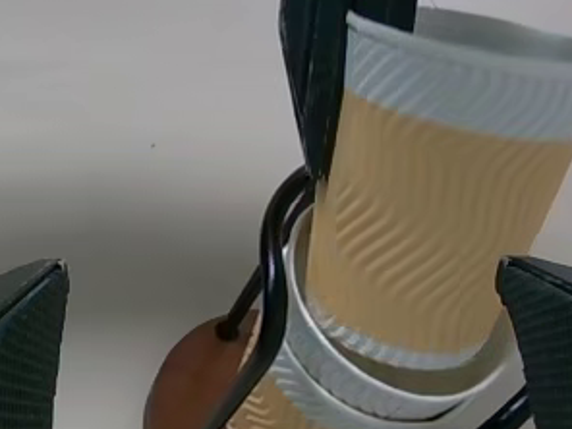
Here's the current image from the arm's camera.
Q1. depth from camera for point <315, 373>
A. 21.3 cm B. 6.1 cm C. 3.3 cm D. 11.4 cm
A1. A

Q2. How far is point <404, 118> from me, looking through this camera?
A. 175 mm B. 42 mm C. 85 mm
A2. A

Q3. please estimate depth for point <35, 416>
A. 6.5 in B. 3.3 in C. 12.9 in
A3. B

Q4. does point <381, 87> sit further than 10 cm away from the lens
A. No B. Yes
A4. B

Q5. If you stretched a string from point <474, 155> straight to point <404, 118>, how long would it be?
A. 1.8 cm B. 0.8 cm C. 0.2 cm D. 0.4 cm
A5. A

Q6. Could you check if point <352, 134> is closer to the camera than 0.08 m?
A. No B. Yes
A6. A

